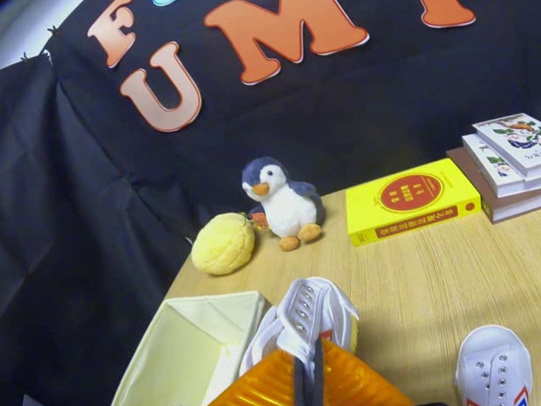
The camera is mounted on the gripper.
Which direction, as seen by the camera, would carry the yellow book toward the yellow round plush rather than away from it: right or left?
Left.

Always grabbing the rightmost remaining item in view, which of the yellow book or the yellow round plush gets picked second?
The yellow round plush.

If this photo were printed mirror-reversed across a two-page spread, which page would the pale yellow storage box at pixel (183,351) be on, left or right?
Right.

